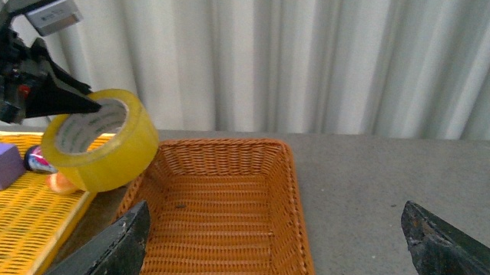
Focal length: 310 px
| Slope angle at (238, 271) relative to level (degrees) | 3 |
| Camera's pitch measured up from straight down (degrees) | 61 |
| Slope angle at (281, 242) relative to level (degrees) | 60 |
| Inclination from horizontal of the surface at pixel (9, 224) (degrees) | 1 |
